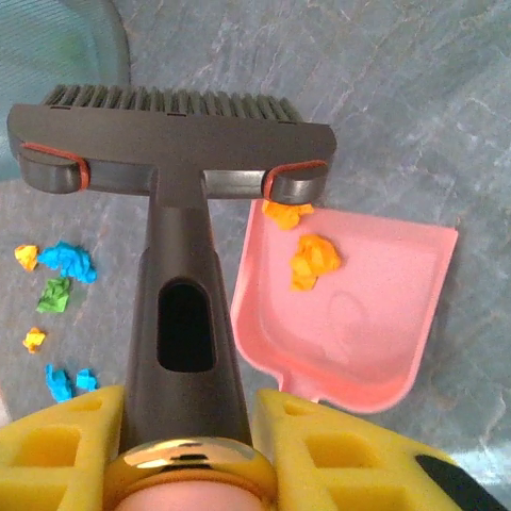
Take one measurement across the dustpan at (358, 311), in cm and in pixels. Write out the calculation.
True size ≈ 14.5 cm
Endpoints: (236, 287), (430, 325)
Size in pixels = √((430 − 236)² + (325 − 287)²) = 198 px
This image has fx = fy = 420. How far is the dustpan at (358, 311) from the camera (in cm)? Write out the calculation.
Depth = focal length × true size ÷ size in pixels = 420 × 14.5 ÷ 198 = 30.8 cm
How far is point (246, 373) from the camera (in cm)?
37.6
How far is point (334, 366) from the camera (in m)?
0.312
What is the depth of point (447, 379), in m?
0.261
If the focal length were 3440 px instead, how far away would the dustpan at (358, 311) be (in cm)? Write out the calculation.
Depth = focal length × true size ÷ size in pixels = 3440 × 14.5 ÷ 198 = 251.9 cm
